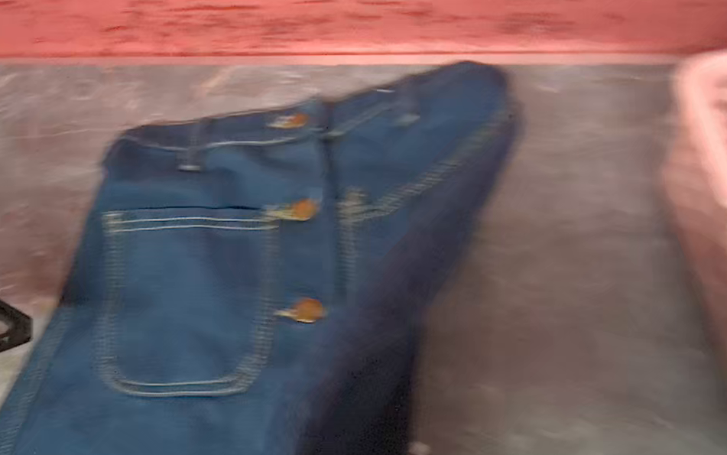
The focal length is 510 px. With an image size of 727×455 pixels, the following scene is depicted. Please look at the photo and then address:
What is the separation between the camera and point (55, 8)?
1.659 feet

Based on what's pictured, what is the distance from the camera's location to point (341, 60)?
1.529ft

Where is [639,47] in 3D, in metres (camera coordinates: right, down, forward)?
(0.188, -0.118, 0.428)

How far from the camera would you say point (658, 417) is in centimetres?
29.9

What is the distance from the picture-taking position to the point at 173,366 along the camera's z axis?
0.32 m

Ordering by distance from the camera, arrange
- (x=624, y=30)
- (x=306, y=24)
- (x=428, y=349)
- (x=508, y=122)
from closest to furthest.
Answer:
(x=428, y=349) < (x=508, y=122) < (x=624, y=30) < (x=306, y=24)

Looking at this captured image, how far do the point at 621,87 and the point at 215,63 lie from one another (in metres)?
0.33

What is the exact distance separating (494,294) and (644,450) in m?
0.10

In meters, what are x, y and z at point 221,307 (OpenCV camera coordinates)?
(-0.099, 0.051, 0.342)

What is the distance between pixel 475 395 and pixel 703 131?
0.16 metres

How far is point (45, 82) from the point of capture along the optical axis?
51.2 cm

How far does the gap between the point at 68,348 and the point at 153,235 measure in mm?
101

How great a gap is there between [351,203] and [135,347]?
0.18 m

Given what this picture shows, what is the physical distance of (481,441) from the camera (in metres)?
0.30

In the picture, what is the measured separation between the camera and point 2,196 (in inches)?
17.16

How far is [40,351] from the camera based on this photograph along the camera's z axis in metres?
0.35

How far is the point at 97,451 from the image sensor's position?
299 mm

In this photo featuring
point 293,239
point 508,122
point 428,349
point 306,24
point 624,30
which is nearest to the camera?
point 428,349

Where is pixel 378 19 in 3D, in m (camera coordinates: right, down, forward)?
(0.008, -0.162, 0.457)

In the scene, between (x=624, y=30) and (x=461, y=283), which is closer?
(x=461, y=283)

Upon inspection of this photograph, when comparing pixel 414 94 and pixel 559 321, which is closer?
pixel 559 321

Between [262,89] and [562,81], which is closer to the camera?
[562,81]

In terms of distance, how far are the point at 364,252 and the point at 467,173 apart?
8.8 centimetres
